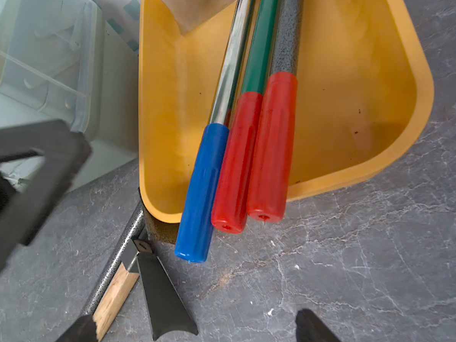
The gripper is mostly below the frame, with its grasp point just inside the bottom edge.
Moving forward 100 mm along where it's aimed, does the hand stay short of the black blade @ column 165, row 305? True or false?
true

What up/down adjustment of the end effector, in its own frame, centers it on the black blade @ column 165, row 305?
down by 142 mm

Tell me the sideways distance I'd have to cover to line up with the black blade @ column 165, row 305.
left by 31 mm

